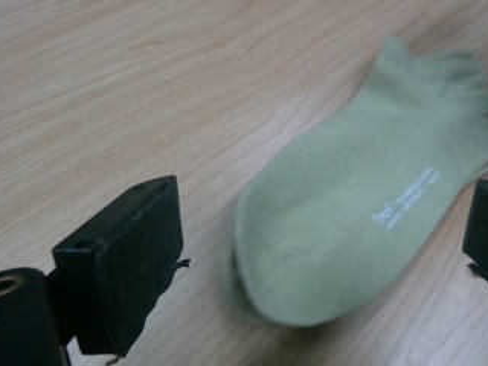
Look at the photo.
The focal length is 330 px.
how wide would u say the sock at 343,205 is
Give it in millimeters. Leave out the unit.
77
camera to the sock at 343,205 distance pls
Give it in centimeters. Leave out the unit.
16.4
